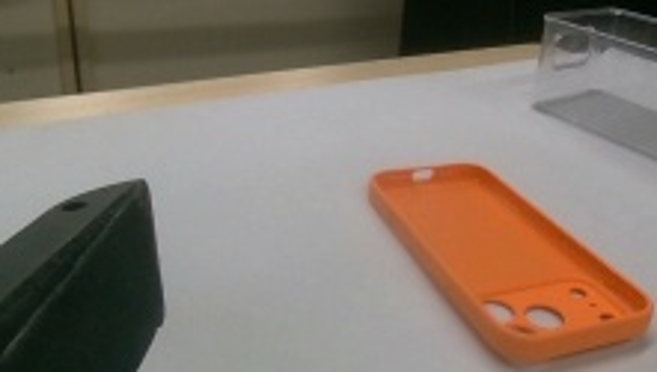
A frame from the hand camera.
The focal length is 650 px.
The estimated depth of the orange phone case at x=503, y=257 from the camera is 0.301 m.
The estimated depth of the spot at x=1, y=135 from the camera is 0.393 m.
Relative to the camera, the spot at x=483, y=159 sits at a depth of 0.407 m.
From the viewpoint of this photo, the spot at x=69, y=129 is 0.407 m away.
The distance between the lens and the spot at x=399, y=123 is 0.449 m.
